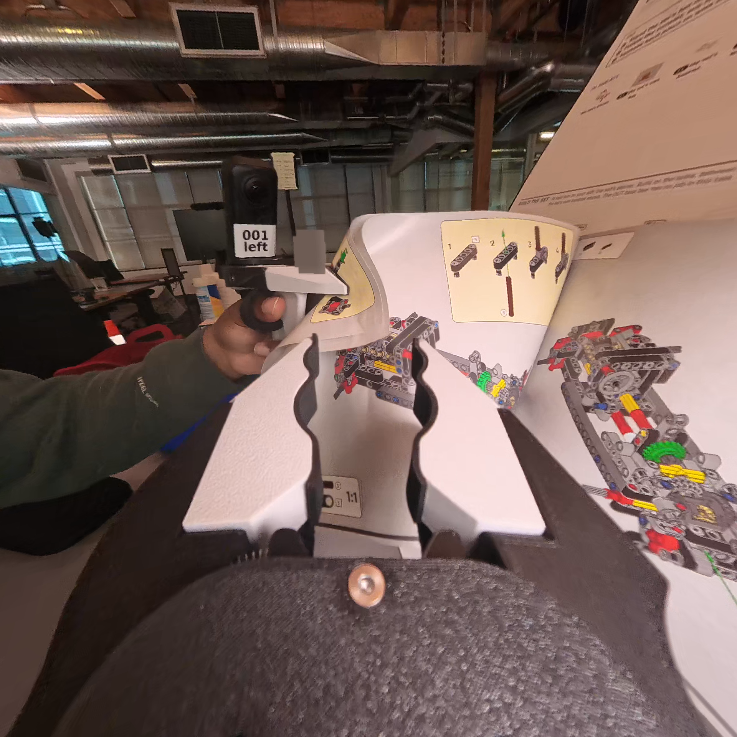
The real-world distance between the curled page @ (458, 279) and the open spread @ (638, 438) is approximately 12.5 cm.
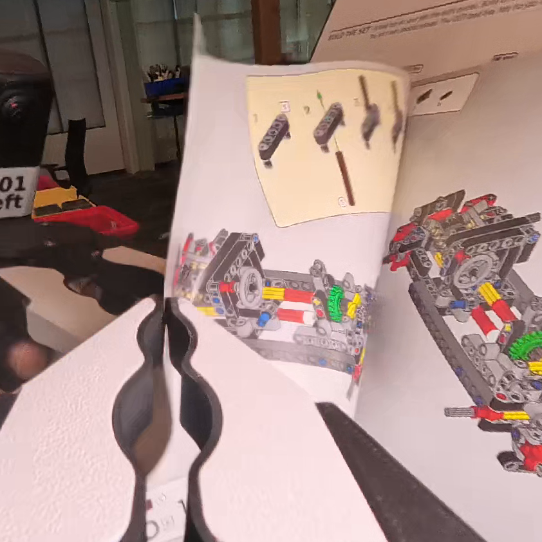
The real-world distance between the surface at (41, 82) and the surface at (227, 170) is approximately 14.0 cm.
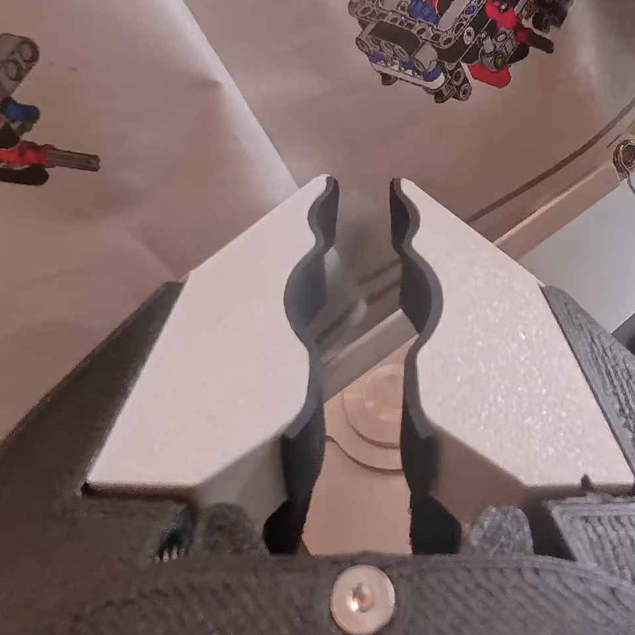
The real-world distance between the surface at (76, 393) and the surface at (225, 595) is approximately 3.8 cm.
